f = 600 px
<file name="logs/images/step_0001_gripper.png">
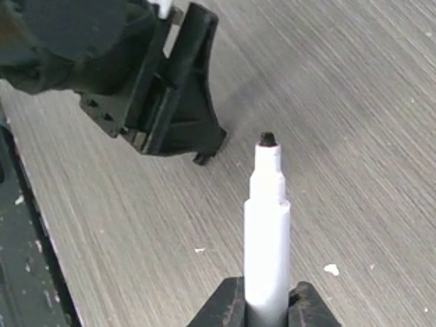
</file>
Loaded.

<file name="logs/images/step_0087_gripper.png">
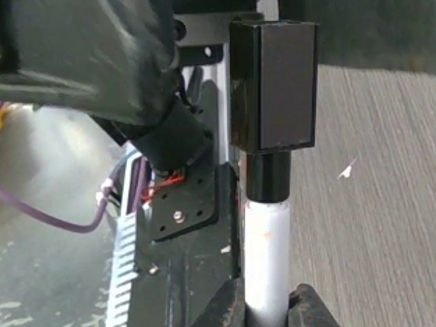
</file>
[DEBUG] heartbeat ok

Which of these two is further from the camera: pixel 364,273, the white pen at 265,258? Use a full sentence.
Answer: Out of pixel 364,273 and the white pen at 265,258, the one further from the camera is pixel 364,273.
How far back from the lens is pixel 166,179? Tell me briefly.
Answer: Pixel 166,179 sits 59.6 cm from the camera.
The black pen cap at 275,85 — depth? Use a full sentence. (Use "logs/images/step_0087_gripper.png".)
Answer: Measured from the camera, the black pen cap at 275,85 is 10.5 cm away.
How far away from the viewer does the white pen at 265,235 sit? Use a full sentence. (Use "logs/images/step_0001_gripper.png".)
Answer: Looking through the camera, the white pen at 265,235 is about 11.8 cm away.
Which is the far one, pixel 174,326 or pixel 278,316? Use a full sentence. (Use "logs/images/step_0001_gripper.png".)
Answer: As for pixel 174,326 and pixel 278,316, the farther away is pixel 174,326.
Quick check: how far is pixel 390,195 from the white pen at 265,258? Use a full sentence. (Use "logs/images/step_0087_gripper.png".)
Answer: From pixel 390,195 to the white pen at 265,258 it is 35.2 cm.
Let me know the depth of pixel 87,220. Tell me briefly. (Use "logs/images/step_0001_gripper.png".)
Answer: Along the camera's viewing axis, pixel 87,220 is 51.8 cm out.
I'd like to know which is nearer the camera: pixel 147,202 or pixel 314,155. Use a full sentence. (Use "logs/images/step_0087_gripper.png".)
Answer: Weighing pixel 147,202 against pixel 314,155 for camera distance, the nearer is pixel 314,155.
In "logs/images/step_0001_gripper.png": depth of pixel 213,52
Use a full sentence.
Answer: Relative to the camera, pixel 213,52 sits at a depth of 52.6 cm.
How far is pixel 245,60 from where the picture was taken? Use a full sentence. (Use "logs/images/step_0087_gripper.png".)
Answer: From where the picture was taken, pixel 245,60 is about 10.6 cm away.
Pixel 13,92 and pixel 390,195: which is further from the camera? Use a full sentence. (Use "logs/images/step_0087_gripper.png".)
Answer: Between pixel 13,92 and pixel 390,195, the greater distance from the camera belongs to pixel 390,195.
